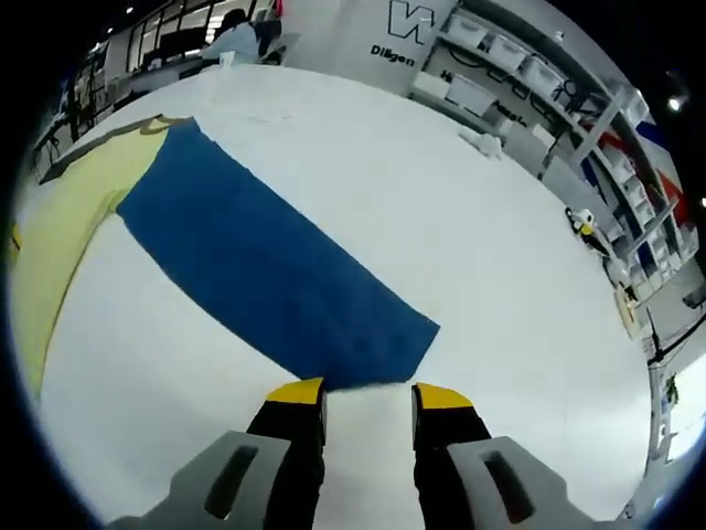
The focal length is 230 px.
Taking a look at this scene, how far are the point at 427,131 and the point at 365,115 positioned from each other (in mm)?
154

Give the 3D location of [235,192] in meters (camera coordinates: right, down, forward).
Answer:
(-0.121, -0.077, 0.182)

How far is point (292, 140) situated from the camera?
0.852 ft

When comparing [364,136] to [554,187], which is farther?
[554,187]

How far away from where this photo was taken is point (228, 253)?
150 mm

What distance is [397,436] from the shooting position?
0.391 feet

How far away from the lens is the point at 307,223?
0.605ft

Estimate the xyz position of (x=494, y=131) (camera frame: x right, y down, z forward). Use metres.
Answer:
(1.050, -1.176, 1.429)

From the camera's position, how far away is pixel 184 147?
7.60 inches

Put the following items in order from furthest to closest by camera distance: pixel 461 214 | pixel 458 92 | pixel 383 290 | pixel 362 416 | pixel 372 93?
pixel 458 92 > pixel 372 93 > pixel 461 214 > pixel 383 290 > pixel 362 416

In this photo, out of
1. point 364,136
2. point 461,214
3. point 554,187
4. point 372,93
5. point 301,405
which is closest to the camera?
point 301,405

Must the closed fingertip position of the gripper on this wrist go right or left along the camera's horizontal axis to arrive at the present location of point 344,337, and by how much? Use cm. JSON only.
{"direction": "left", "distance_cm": 2.5}

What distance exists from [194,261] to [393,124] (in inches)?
17.52

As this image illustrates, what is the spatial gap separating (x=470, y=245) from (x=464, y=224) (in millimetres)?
35

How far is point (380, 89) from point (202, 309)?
0.844 m

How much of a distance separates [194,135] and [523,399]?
49.3 cm

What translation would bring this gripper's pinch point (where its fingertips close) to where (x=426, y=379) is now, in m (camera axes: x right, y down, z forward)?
(0.030, 0.016, 0.018)

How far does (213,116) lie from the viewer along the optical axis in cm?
25.9

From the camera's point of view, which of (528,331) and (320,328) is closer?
(320,328)

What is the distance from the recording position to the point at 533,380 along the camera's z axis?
0.171 meters

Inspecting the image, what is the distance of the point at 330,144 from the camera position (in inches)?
10.98

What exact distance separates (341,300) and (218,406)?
0.347 ft

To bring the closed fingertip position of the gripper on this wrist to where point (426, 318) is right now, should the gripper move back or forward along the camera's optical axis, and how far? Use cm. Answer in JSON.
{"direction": "forward", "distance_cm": 4.2}

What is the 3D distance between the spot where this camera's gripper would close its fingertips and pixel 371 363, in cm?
1.4

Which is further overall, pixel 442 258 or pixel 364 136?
pixel 364 136

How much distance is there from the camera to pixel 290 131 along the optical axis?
10.79 inches

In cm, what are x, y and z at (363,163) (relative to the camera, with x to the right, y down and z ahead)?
(-0.3, -14.1, 27.1)
